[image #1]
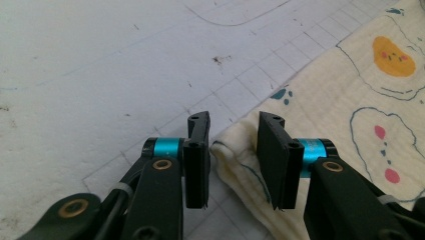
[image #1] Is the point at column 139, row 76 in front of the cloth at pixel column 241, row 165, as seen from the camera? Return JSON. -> {"estimate": false}
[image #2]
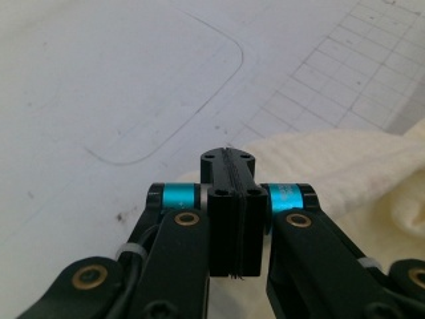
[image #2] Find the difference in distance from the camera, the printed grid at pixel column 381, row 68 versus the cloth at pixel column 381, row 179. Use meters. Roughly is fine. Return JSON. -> {"estimate_m": 0.08}
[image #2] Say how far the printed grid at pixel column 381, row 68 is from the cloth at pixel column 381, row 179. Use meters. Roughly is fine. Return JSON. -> {"estimate_m": 0.12}
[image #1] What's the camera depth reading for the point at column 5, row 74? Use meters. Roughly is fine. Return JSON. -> {"estimate_m": 0.11}
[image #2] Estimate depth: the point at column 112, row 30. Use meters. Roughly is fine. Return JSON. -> {"estimate_m": 0.24}
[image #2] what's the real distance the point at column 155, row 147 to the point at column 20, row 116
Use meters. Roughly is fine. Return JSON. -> {"estimate_m": 0.10}
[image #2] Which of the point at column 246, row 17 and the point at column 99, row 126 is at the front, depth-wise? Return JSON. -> {"estimate": "point at column 99, row 126"}
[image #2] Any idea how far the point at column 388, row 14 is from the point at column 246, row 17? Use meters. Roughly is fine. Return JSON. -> {"estimate_m": 0.13}
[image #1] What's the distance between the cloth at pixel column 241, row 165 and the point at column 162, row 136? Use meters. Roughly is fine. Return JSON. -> {"estimate_m": 0.04}
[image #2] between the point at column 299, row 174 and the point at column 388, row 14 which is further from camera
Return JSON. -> {"estimate": "point at column 388, row 14"}
